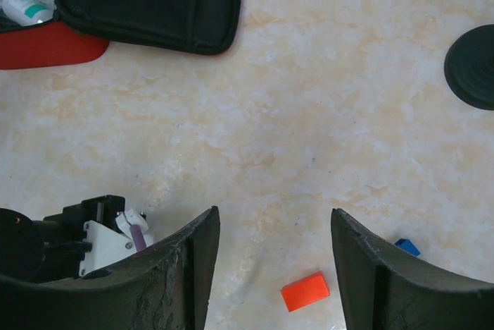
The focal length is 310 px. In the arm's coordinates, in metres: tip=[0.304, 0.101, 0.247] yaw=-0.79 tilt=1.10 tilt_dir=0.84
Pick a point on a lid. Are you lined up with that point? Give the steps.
Lid: pixel (190, 26)
Where the gripper would land if lowered straight down: (299, 231)
Offset right in the image ≈ -0.144 m
Offset up in the image ≈ 0.268 m
Image right, in the arm's axes = (cos(yaw), sin(yaw)) = (cos(-0.79), sin(-0.79)) = (0.704, -0.710)
Image up, in the arm's axes = (-sin(yaw), cos(yaw)) = (0.710, 0.704)
Move = offset right × image right + offset up × image up = -0.144 × (0.704, -0.710) + 0.268 × (0.710, 0.704) = (0.089, 0.291) m
New position = tip + move = (0.304, 0.101) + (0.089, 0.291) = (0.393, 0.392) m
Length of the move = √(0.089² + 0.291²) = 0.304 m
Lined up (within 0.02 m)? 0.304 ≥ 0.02, so no
